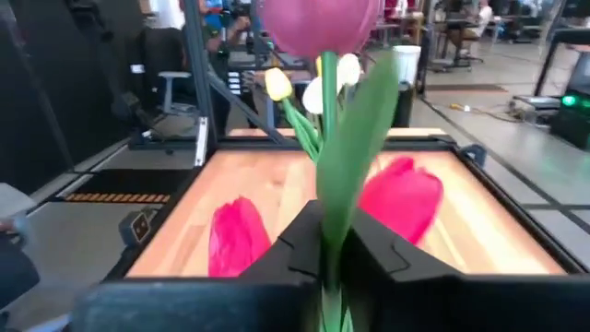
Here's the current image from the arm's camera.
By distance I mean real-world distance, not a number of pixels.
Q: Please compute the straight-line distance between point 586,207 and point 581,57.
A: about 1.87 m
Q: How far away does point 581,57 sit from the point where this was shot?
A: about 2.89 m
Q: What's the camera depth reading for point 479,147?
A: about 0.82 m
Q: how far is point 343,263 from point 479,147 in real life
A: about 0.88 m
